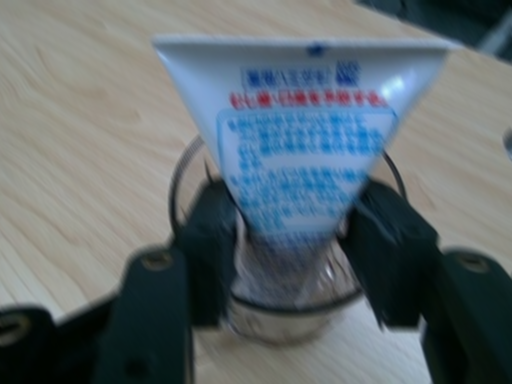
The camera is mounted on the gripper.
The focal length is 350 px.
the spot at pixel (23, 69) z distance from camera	30.3 centimetres
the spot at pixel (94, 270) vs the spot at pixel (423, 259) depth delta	13.3 centimetres
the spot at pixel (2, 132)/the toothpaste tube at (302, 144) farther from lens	the spot at pixel (2, 132)
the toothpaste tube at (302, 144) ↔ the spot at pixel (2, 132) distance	27.7 centimetres
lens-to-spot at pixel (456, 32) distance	132.1 centimetres
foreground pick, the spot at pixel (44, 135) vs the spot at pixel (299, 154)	the spot at pixel (299, 154)
